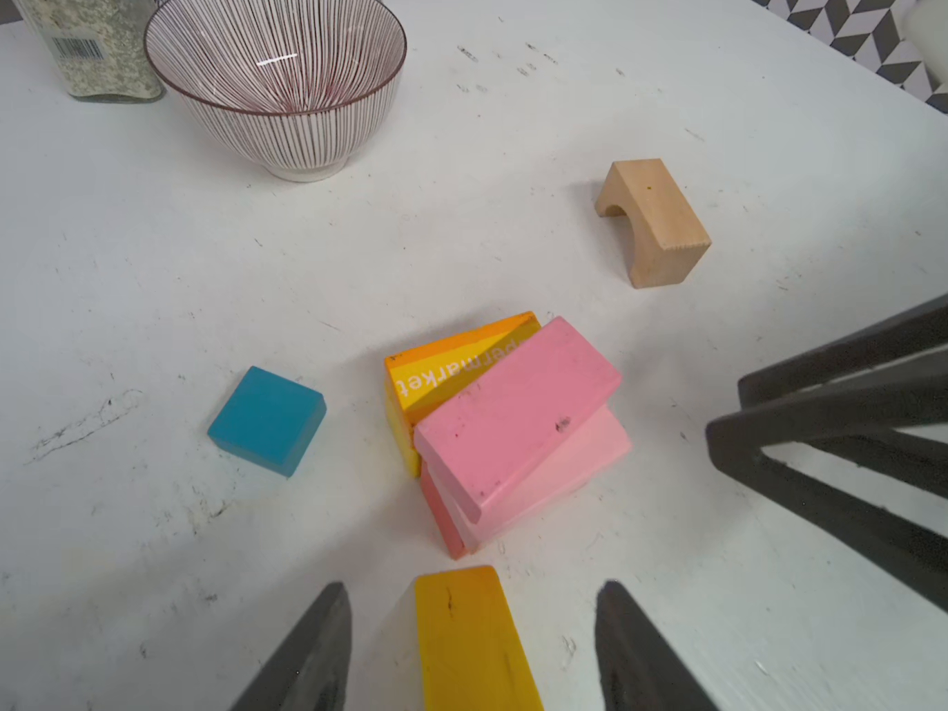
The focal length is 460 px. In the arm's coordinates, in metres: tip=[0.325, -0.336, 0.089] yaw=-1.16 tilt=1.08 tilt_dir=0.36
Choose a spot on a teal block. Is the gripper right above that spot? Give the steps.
Teal block: pixel (268, 421)
Going straight down, the gripper lands at: (449, 634)
Gap right in the image ~ -0.067 m
Gap up in the image ~ 0.063 m
Image right, in the arm's axes = (cos(yaw), sin(yaw)) = (cos(-1.16), sin(-1.16)) = (0.399, -0.917)
Image up, in the arm's axes = (-sin(yaw), cos(yaw)) = (0.917, 0.399)
Move = gap right * image right + gap up * image up = -0.067 * (0.399, -0.917) + 0.063 * (0.917, 0.399) = (0.031, 0.087) m
Target = tip + move = (0.325, -0.336) + (0.031, 0.087) = (0.356, -0.249) m
Distance to move = sqrt(0.031**2 + 0.087**2) = 0.092 m
Lined up (within 0.02 m)? 0.092 >= 0.02, so no
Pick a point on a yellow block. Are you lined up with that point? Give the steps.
Yellow block: pixel (468, 647)
Going straight down, the gripper lands at: (449, 634)
Gap right in the image ~ 0.005 m
Gap up in the image ~ -0.003 m
Image right, in the arm's axes = (cos(yaw), sin(yaw)) = (cos(-1.16), sin(-1.16)) = (0.399, -0.917)
Image up, in the arm's axes = (-sin(yaw), cos(yaw)) = (0.917, 0.399)
Move = gap right * image right + gap up * image up = 0.005 * (0.399, -0.917) + (-0.003) * (0.917, 0.399) = (-0.001, -0.006) m
Target = tip + move = (0.325, -0.336) + (-0.001, -0.006) = (0.324, -0.342) m
Distance to move = sqrt((-0.001)**2 + (-0.006)**2) = 0.006 m
Lined up (within 0.02 m)? 0.006 < 0.02, so yes
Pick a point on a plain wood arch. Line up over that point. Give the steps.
Plain wood arch: pixel (654, 224)
Going straight down, the gripper lands at: (449, 634)
Gap right in the image ~ 0.099 m
Gap up in the image ~ 0.162 m
Image right, in the arm's axes = (cos(yaw), sin(yaw)) = (cos(-1.16), sin(-1.16)) = (0.399, -0.917)
Image up, in the arm's axes = (-sin(yaw), cos(yaw)) = (0.917, 0.399)
Move = gap right * image right + gap up * image up = 0.099 * (0.399, -0.917) + 0.162 * (0.917, 0.399) = (0.188, -0.026) m
Target = tip + move = (0.325, -0.336) + (0.188, -0.026) = (0.513, -0.362) m
Distance to move = sqrt(0.188**2 + (-0.026)**2) = 0.190 m
Lined up before the move (within 0.02 m)? 0.190 >= 0.02, so no
